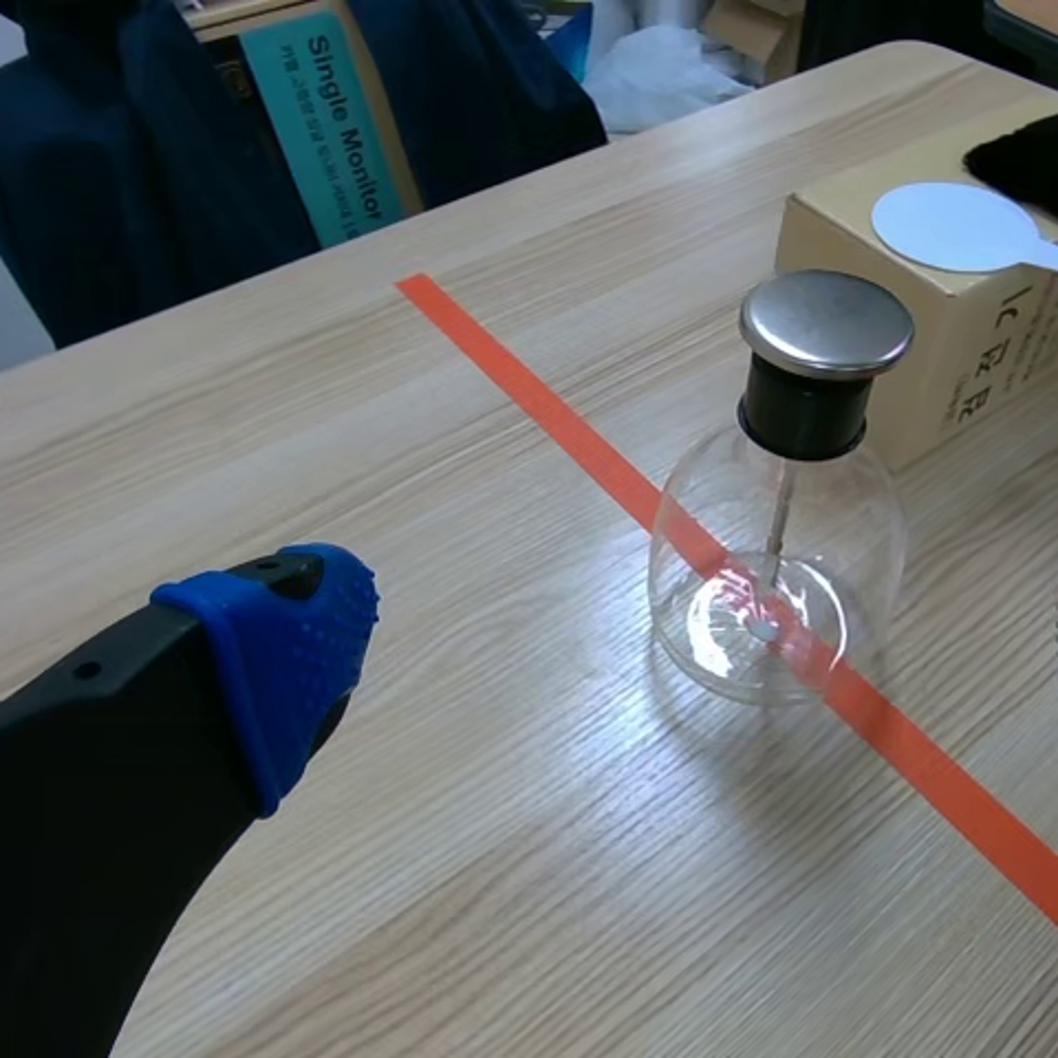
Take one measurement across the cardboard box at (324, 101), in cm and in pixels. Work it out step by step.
Actual size ≈ 8.4 cm
Edge pixels: (263, 132), (378, 75)
Size in the image = √((378 - 263)² + (132 - 75)²) = 128 px
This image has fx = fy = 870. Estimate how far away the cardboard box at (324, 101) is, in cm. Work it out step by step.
Depth = focal length × actual size / size in the image = 870 × 8.4 / 128 = 57.1 cm
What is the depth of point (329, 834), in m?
0.308
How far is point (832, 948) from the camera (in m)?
0.283
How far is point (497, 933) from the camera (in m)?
0.287
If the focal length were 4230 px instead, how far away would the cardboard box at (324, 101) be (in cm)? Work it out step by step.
Depth = focal length × actual size / size in the image = 4230 × 8.4 / 128 = 277.6 cm
